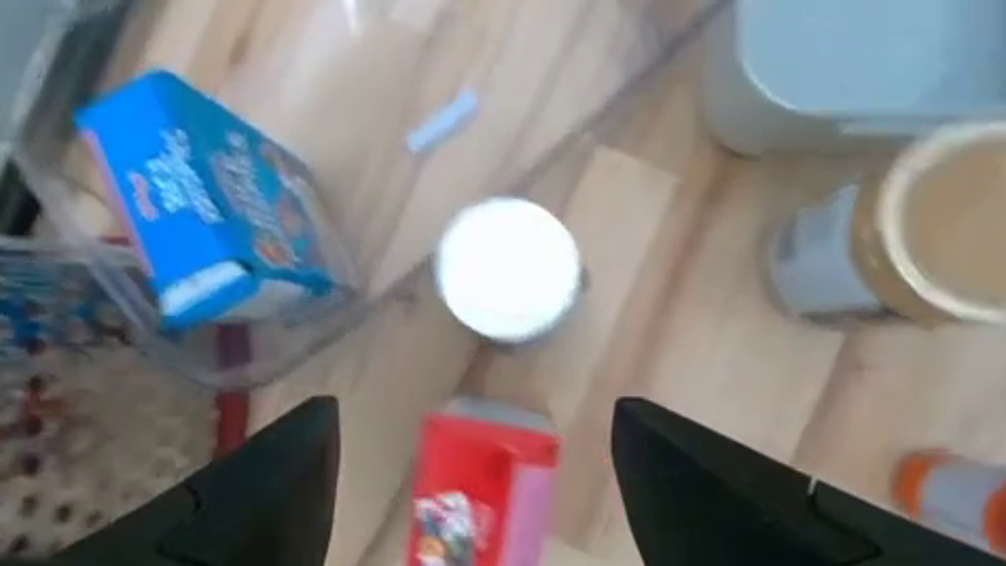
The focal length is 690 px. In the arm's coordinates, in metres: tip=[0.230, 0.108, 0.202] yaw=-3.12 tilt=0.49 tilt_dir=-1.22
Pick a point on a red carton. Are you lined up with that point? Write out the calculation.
Red carton: pixel (490, 444)
Going straight down, the gripper lands at: (509, 411)
Error right in the image ≈ -0.005 m
Error up in the image ≈ -0.009 m
Image right, in the arm's axes = (cos(yaw), sin(yaw)) = (cos(-3.12), sin(-3.12)) = (-1.000, -0.022)
Image up, in the arm's axes = (-sin(yaw), cos(yaw)) = (0.022, -1.000)
Move = error right · image right + error up · image up = -0.005 · (-1.000, -0.022) + (-0.009) · (0.022, -1.000) = (0.005, 0.009) m
New position = tip + move = (0.230, 0.108) + (0.005, 0.009) = (0.235, 0.117) m
Distance to move = √(0.005² + 0.009²) = 0.010 m
Lined up (within 0.02 m)? 0.010 < 0.02, so yes
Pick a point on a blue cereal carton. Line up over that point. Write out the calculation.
Blue cereal carton: pixel (208, 181)
Going straight down, the gripper lands at: (509, 411)
Error right in the image ≈ -0.091 m
Error up in the image ≈ 0.072 m
Image right, in the arm's axes = (cos(yaw), sin(yaw)) = (cos(-3.12), sin(-3.12)) = (-1.000, -0.022)
Image up, in the arm's axes = (-sin(yaw), cos(yaw)) = (0.022, -1.000)
Move = error right · image right + error up · image up = -0.091 · (-1.000, -0.022) + 0.072 · (0.022, -1.000) = (0.093, -0.070) m
New position = tip + move = (0.230, 0.108) + (0.093, -0.070) = (0.323, 0.038) m
Distance to move = √(0.093² + (-0.070)²) = 0.116 m
Lined up before moving (within 0.02 m)? 0.116 ≥ 0.02, so no
